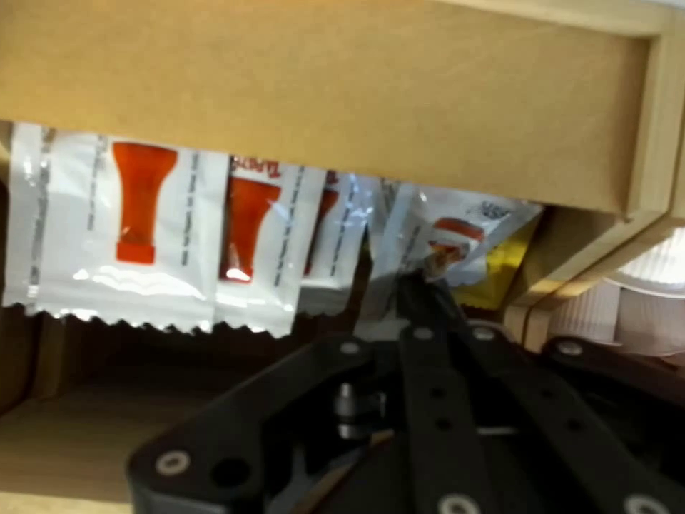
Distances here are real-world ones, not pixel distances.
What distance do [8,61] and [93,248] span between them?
0.043 m

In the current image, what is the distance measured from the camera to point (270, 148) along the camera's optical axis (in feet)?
0.386

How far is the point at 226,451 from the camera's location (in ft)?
0.288

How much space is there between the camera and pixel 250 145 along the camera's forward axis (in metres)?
0.117

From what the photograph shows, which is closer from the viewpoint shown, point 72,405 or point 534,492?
point 534,492

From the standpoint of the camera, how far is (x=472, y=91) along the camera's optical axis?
0.402 ft

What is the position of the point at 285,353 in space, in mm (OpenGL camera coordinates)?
(-29, -48, -260)

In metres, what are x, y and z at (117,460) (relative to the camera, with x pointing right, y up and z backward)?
(-0.059, -0.053, -0.134)

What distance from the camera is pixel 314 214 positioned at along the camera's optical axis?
5.27 inches

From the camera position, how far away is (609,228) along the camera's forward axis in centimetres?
13.4

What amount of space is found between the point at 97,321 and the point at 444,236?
13.6cm

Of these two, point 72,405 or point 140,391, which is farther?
point 140,391

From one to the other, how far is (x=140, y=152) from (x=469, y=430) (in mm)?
90

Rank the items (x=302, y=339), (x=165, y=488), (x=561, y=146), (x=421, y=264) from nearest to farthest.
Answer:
1. (x=165, y=488)
2. (x=561, y=146)
3. (x=421, y=264)
4. (x=302, y=339)

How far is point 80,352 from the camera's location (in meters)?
0.184

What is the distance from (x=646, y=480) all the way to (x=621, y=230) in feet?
0.251

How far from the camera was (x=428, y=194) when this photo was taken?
14.0 centimetres

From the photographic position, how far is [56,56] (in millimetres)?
111

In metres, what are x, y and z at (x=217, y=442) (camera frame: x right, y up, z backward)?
(-0.021, -0.032, -0.089)

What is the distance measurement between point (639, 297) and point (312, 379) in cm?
17.4

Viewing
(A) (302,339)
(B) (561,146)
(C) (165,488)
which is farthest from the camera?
(A) (302,339)

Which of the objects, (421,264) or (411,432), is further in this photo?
(421,264)

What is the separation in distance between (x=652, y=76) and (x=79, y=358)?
7.57 inches
